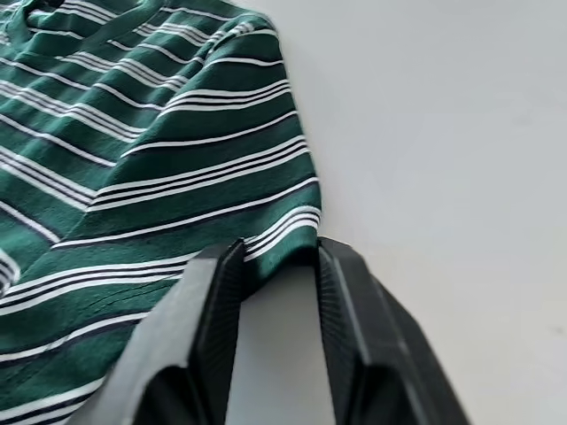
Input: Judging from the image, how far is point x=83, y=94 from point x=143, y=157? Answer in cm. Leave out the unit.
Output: 8.1
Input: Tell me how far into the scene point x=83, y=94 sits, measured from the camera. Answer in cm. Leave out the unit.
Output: 15.4
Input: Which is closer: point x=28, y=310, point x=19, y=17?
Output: point x=28, y=310
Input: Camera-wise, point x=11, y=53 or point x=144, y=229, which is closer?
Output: point x=144, y=229
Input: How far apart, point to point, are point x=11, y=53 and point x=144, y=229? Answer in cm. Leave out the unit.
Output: 22.4
